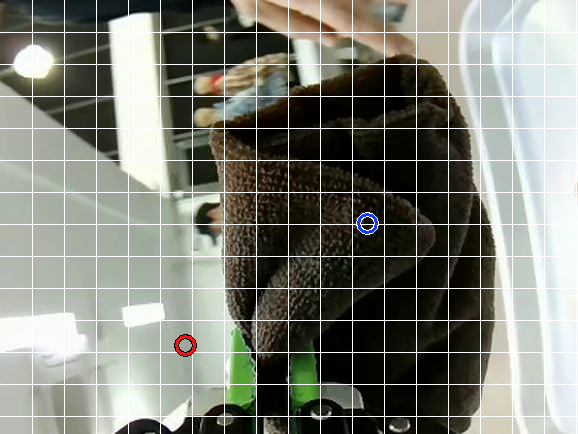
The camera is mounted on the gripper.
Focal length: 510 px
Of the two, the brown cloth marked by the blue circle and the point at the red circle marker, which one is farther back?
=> point at the red circle marker
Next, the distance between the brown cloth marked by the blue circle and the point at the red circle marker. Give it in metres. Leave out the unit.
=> 5.76
